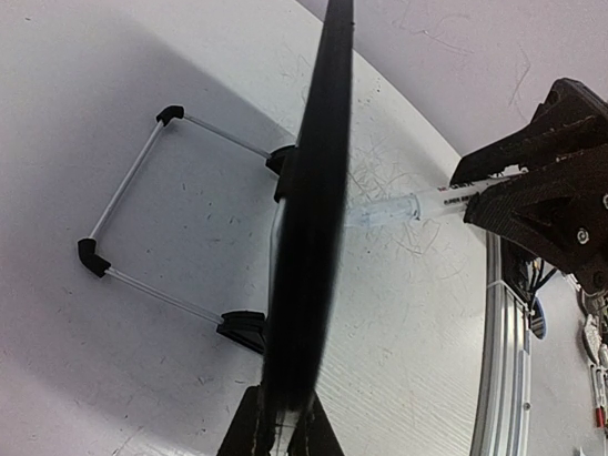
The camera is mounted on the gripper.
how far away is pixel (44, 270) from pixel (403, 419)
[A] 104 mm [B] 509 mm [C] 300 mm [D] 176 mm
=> C
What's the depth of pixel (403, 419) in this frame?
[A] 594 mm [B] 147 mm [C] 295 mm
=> C
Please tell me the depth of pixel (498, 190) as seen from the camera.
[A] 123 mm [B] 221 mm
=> A
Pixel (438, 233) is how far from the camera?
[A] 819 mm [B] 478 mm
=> B
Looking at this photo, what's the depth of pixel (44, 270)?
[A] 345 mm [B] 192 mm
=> B
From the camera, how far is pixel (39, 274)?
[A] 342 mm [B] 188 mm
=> B
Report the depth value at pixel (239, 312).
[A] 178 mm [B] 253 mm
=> B
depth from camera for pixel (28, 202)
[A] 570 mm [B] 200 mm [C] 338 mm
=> B
